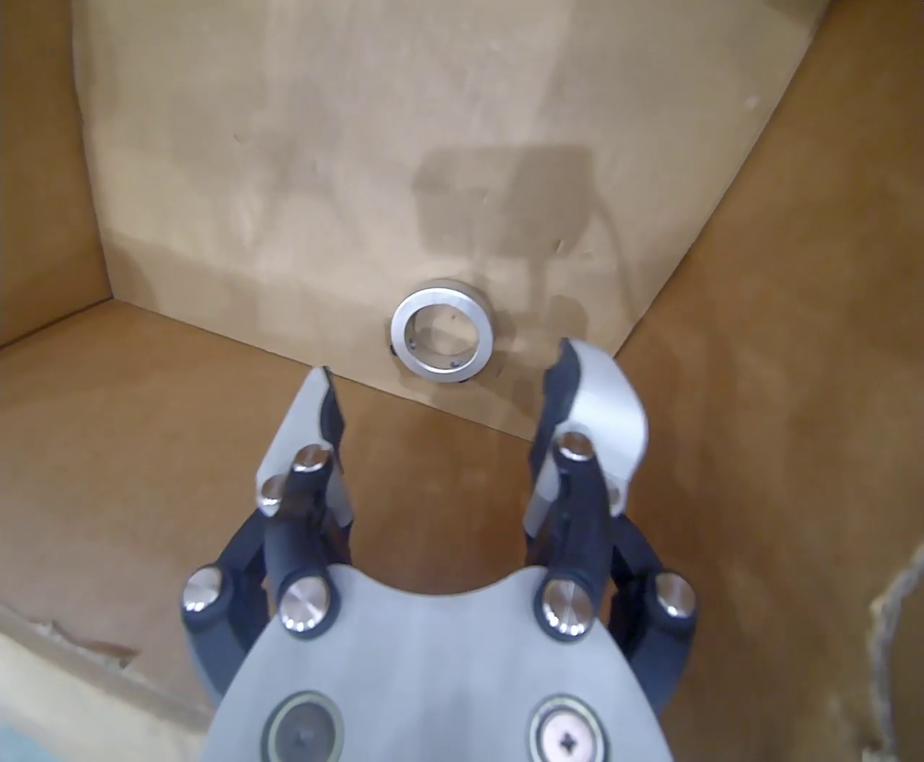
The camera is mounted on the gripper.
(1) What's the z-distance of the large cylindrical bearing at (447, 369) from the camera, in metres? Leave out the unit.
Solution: 0.176
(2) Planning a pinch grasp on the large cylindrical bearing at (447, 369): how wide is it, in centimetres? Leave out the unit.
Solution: 5.0
